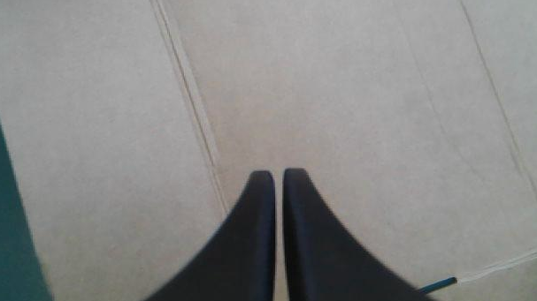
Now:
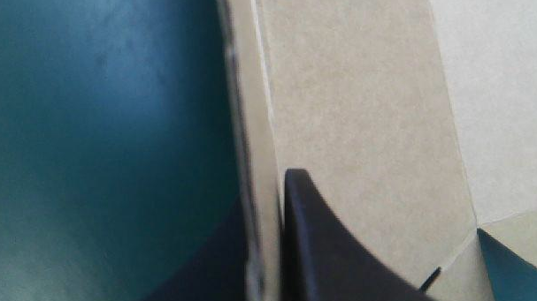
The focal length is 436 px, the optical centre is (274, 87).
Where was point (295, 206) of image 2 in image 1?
on the gripper
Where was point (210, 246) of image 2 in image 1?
on the gripper
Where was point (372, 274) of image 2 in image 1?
on the gripper
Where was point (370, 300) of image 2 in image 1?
on the gripper
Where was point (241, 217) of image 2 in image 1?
on the gripper
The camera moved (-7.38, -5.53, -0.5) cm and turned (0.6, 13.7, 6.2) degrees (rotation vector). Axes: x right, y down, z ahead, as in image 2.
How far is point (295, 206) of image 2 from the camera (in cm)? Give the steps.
Match in image 1: it moves with the camera, so can't triangulate
Depth by eye ≈ 9.5 cm
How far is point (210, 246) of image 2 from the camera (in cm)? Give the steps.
Match in image 1: it moves with the camera, so can't triangulate
Depth by eye ≈ 8.0 cm
